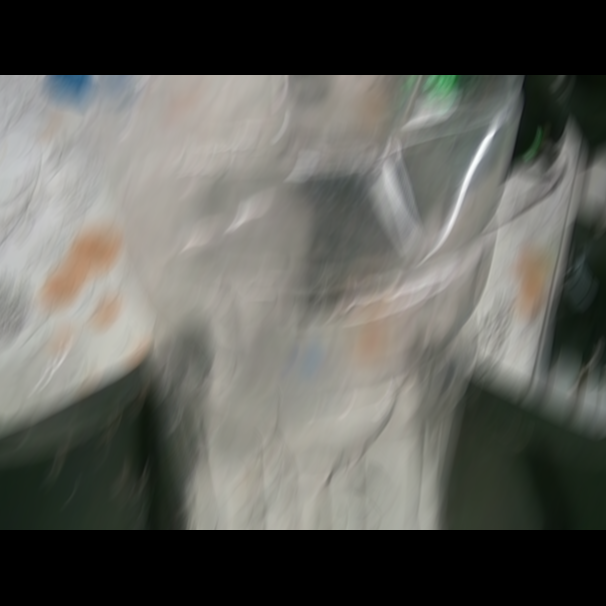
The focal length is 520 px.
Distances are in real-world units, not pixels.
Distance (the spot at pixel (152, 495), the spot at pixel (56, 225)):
15 inches
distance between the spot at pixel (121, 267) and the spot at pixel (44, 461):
15 inches
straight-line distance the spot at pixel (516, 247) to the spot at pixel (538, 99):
11 inches
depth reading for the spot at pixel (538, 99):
11 inches
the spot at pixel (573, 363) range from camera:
19 inches
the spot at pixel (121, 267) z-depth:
16 inches
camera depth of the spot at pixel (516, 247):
21 inches
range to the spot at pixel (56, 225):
17 inches
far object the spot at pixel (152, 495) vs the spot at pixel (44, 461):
The spot at pixel (152, 495)
